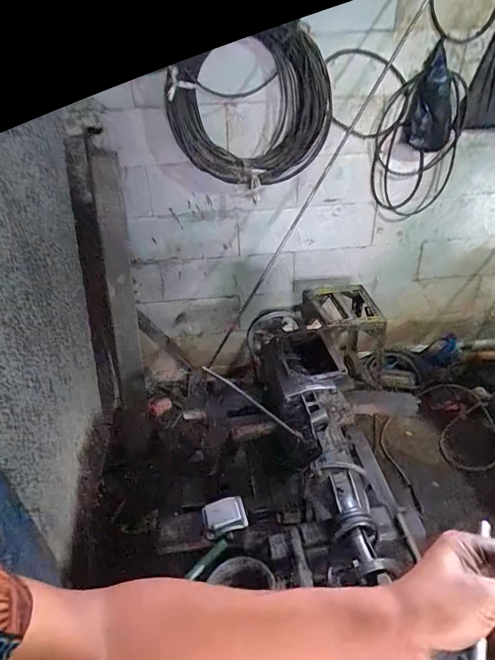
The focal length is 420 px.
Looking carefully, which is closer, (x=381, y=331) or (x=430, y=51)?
(x=430, y=51)

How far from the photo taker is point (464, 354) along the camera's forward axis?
7.040 feet

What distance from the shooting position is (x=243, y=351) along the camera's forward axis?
2.038m

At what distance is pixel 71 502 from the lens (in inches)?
57.77

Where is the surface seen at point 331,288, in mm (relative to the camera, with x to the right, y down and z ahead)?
(357, -177, 1805)

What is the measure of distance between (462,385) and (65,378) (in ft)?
5.675

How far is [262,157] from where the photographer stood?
149.4 cm

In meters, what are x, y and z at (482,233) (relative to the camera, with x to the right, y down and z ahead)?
(1.038, -0.426, 1.872)

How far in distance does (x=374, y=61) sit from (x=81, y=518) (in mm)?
1840

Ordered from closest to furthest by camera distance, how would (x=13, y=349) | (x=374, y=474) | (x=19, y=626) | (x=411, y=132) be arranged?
(x=19, y=626) → (x=374, y=474) → (x=13, y=349) → (x=411, y=132)

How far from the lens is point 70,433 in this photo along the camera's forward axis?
1524 millimetres

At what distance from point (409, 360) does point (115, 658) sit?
2005mm

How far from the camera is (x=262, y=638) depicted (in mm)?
313

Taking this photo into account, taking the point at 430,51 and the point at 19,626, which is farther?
the point at 430,51

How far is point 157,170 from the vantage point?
66.35 inches

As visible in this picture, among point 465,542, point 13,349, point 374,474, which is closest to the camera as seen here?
point 465,542

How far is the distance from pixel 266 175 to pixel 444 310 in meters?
1.186

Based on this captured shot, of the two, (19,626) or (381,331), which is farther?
(381,331)

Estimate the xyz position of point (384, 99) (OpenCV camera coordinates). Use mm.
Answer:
(455, -767, 1406)

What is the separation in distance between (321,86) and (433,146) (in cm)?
54.4

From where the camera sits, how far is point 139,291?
2014 mm

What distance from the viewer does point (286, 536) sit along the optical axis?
0.806 m

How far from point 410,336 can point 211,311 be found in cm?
104.8
